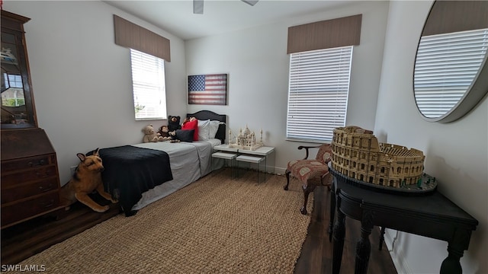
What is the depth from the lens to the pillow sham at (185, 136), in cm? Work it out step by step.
Edges: (175, 135), (193, 136)
Real span parallel to the image plane ≈ 36.2 cm
Span in pixels = √((193 - 175)² + (136 - 135)²) = 18 px
Focal length ≈ 180 px
Depth = focal length · real span / span in pixels = 180 · 36.2 / 18 = 362.0 cm
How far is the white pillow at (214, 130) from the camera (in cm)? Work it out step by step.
Edges: (215, 120), (211, 139)
Real span parallel to the image plane ≈ 40.1 cm
Span in pixels = √((215 - 211)² + (139 - 120)²) = 19 px
Depth = focal length · real span / span in pixels = 180 · 40.1 / 19 = 379.9 cm
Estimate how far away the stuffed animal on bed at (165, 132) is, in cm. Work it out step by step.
Edges: (161, 125), (166, 140)
Real span parallel to the image plane ≈ 31.4 cm
Span in pixels = √((166 - 161)² + (140 - 125)²) = 16 px
Depth = focal length · real span / span in pixels = 180 · 31.4 / 16 = 353.2 cm
